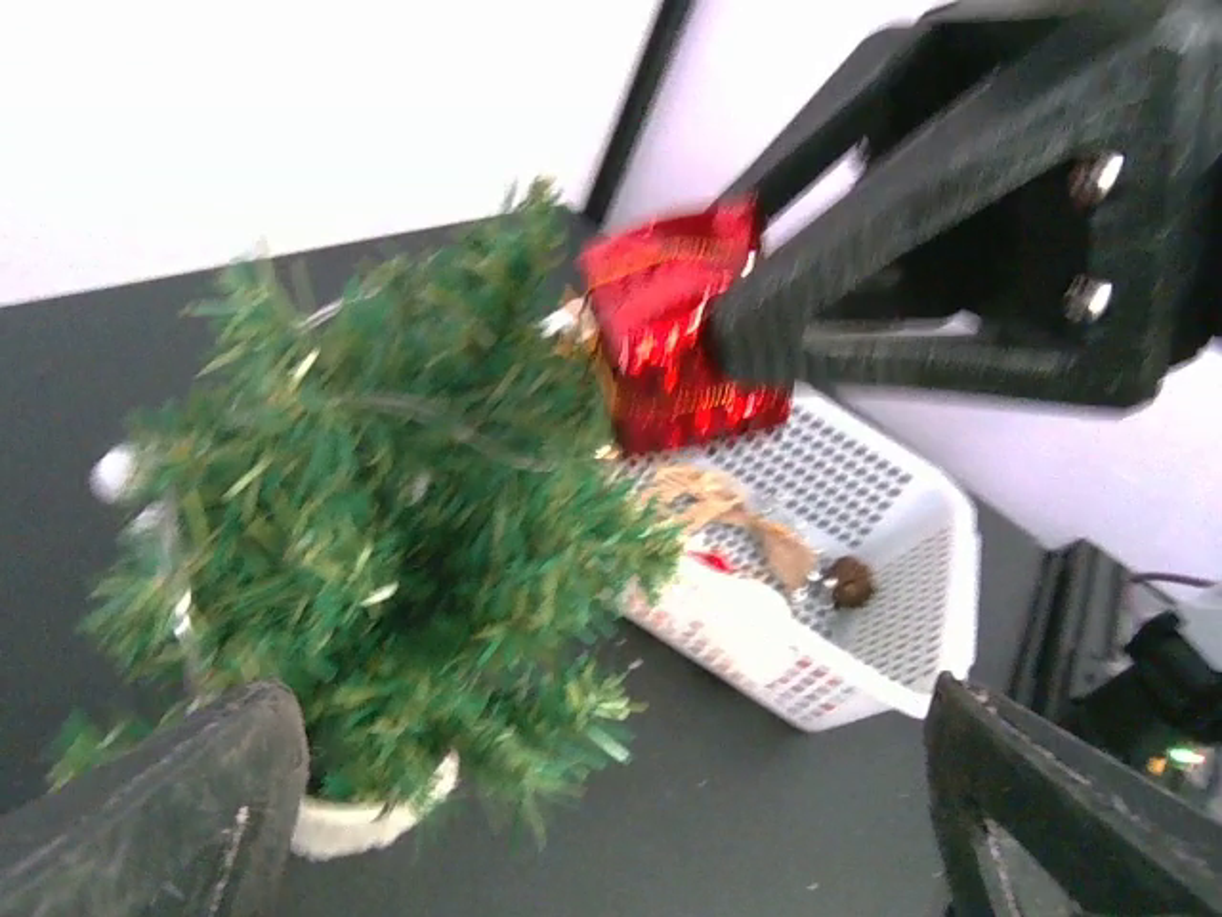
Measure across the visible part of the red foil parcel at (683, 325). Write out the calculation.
Real size ≈ 4.3 cm
Edge pixels: (663, 220), (707, 441)
Size in pixels = √((707 - 663)² + (441 - 220)²) = 225 px
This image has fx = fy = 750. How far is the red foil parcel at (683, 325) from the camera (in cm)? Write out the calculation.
Distance from the camera = focal length · real size / size in pixels = 750 · 4.3 / 225 = 14.3 cm
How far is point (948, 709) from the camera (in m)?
0.086
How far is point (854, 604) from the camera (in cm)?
57.7
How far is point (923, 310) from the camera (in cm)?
17.2
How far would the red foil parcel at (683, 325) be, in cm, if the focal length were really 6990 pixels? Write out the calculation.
Distance from the camera = focal length · real size / size in pixels = 6990 · 4.3 / 225 = 133.6 cm
